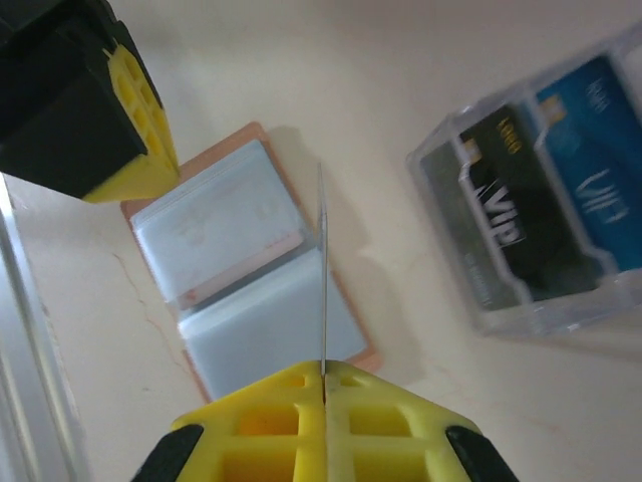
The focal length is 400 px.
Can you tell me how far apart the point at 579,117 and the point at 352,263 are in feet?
0.410

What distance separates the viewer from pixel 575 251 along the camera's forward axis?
0.525ft

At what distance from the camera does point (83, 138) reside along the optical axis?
143 mm

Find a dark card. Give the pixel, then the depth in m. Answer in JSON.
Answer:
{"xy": [503, 216], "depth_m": 0.181}

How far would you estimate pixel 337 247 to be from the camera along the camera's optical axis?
22.4cm

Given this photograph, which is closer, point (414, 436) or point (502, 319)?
point (414, 436)

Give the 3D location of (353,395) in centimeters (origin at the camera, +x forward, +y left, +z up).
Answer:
(7.3, -0.6, -2.9)

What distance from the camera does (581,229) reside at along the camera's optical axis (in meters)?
0.160

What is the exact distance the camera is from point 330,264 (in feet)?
0.734

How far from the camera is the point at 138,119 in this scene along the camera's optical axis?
0.161 meters

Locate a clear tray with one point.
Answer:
[471,301]

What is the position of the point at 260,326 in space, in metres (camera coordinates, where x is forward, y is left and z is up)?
(0.220, 0.033, -0.048)

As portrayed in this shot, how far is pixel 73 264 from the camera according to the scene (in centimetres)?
25.8

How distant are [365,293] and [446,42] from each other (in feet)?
0.486

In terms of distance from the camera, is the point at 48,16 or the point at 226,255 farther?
the point at 226,255

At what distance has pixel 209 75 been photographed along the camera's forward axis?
0.248 m

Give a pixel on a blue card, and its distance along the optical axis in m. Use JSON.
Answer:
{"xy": [602, 191], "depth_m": 0.160}

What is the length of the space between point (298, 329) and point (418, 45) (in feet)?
0.571

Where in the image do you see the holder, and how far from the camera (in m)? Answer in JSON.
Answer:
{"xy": [241, 272], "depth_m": 0.224}

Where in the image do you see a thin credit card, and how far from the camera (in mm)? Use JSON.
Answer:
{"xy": [322, 262], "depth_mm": 221}

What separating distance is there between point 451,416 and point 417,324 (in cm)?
15.0

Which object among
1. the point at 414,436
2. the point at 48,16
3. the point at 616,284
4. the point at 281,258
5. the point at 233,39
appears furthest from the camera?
the point at 233,39
